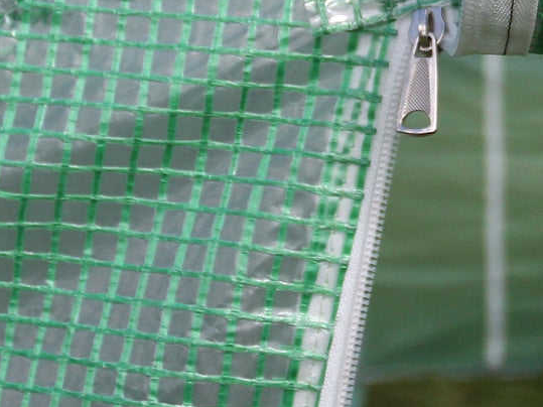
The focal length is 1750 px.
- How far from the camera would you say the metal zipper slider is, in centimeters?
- 60 centimeters.
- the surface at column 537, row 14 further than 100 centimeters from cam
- no
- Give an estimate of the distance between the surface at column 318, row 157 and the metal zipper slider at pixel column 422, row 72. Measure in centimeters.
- 5 centimeters or so.
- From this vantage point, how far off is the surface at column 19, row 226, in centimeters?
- Close to 61 centimeters.
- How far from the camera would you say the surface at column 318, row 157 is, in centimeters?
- Close to 60 centimeters.
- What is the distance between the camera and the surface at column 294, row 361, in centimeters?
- 60 centimeters or so.
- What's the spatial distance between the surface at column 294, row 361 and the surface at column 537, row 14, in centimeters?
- That's roughly 15 centimeters.
